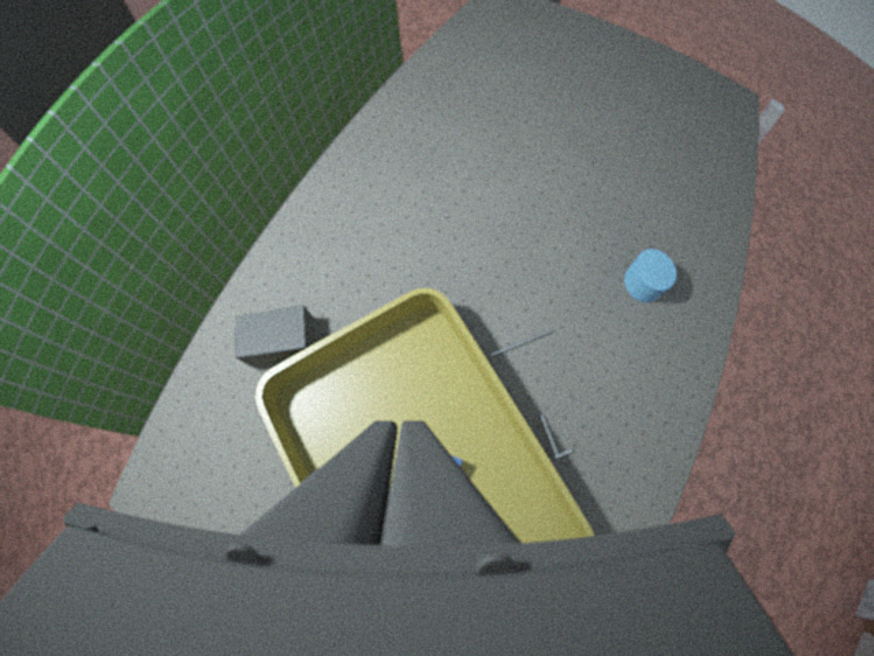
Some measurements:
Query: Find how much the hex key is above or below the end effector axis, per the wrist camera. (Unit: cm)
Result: down by 15.8 centimetres
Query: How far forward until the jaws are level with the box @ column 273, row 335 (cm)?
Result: roughly 28.8 centimetres
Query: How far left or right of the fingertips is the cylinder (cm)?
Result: right by 22.7 centimetres
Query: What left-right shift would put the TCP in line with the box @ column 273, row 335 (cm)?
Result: left by 14.7 centimetres
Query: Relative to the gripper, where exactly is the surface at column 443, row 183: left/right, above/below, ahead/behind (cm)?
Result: right by 1.7 centimetres, up by 7.6 centimetres, forward by 42.4 centimetres
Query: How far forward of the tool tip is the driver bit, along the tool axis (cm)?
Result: roughly 30.9 centimetres
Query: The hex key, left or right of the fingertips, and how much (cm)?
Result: right by 11.7 centimetres
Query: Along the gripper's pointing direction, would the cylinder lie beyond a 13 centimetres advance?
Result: yes
